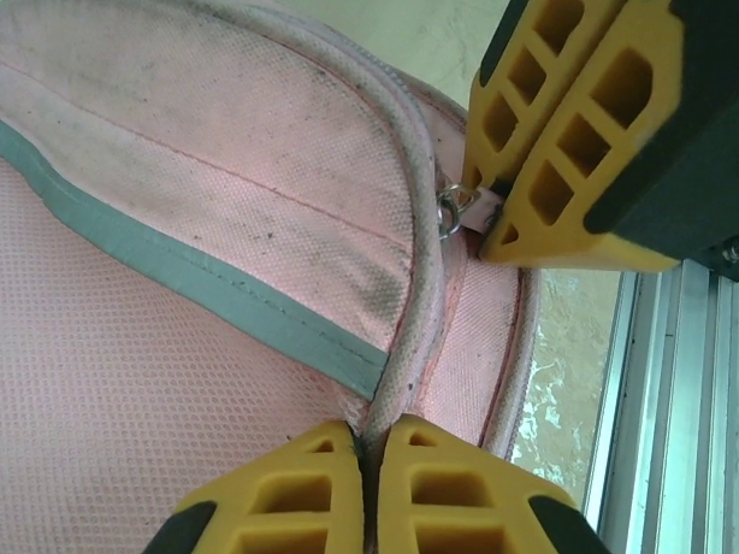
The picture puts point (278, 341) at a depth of 0.089 m.
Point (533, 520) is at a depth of 0.059 m.
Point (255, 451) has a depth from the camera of 0.096 m.
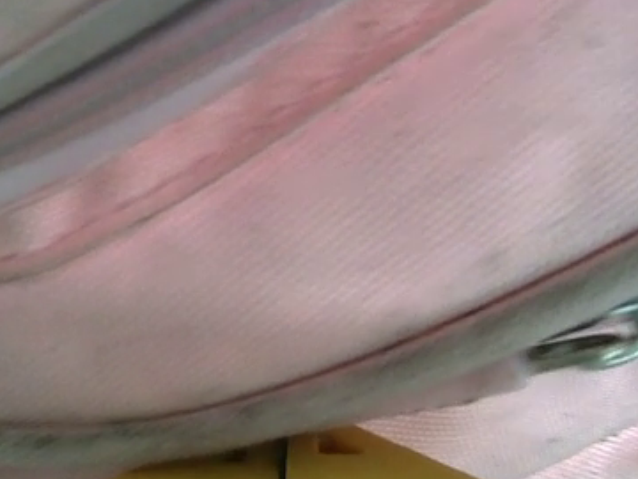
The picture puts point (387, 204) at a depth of 0.070 m.
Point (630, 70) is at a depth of 0.066 m.
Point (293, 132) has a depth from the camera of 0.070 m.
